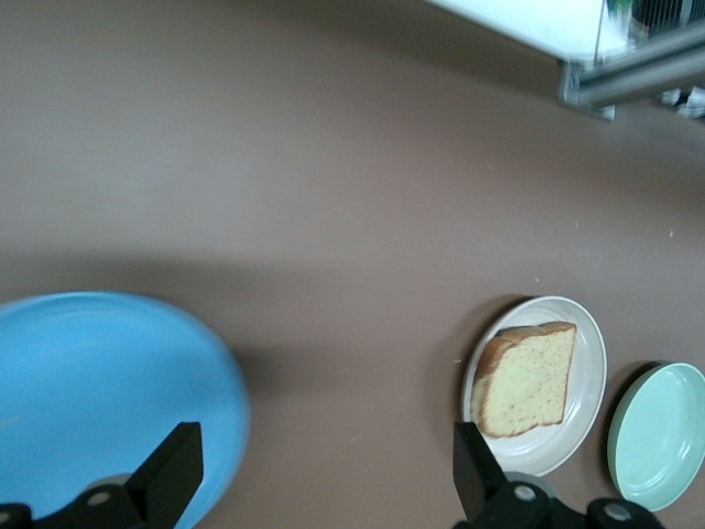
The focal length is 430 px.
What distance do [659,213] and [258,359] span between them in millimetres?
526

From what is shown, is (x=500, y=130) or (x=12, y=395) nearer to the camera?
(x=12, y=395)

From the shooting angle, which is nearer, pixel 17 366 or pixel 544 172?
pixel 17 366

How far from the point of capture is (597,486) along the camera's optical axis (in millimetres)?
550

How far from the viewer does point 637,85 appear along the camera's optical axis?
418mm

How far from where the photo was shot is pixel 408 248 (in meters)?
0.399

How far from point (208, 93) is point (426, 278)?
0.245m

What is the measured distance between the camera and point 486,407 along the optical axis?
0.407 m

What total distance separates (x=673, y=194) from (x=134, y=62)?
62.2 centimetres

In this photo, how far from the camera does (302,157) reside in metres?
0.350

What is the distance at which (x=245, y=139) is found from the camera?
1.083 feet

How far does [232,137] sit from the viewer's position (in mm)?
326

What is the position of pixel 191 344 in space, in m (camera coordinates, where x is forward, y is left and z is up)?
(0.315, 0.122, -0.056)

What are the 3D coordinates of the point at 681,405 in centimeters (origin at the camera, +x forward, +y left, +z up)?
(58.9, -45.2, -18.9)

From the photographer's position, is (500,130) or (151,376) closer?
(151,376)

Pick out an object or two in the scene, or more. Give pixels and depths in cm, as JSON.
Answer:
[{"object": "mint-green plate", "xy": [661, 435], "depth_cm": 58.3}, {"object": "beige plate", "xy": [592, 365], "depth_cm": 49.4}, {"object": "blue plate", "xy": [100, 386], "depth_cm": 30.0}]

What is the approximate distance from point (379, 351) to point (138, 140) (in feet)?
0.860

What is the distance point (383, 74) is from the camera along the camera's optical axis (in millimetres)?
370
